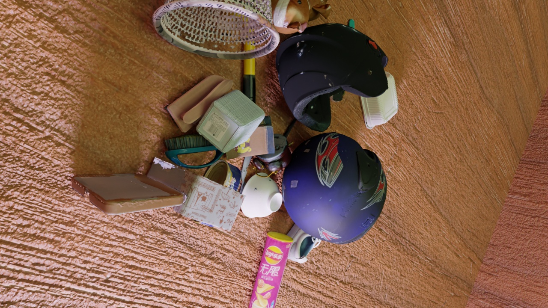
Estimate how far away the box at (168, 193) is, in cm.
71.8
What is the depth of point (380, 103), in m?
1.22
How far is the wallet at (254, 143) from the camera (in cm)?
89.6
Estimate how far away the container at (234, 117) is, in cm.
79.7
